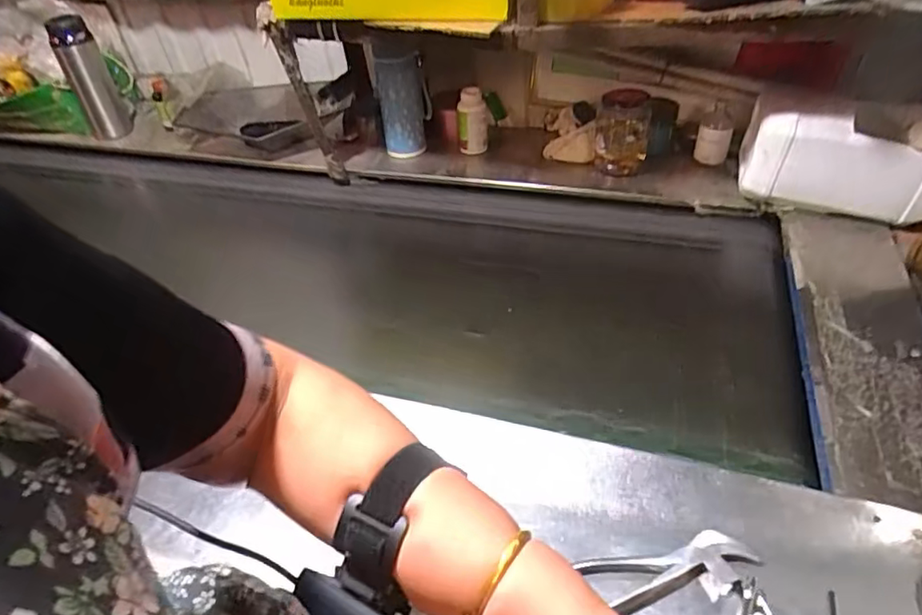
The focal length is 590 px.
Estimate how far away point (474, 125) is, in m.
1.001
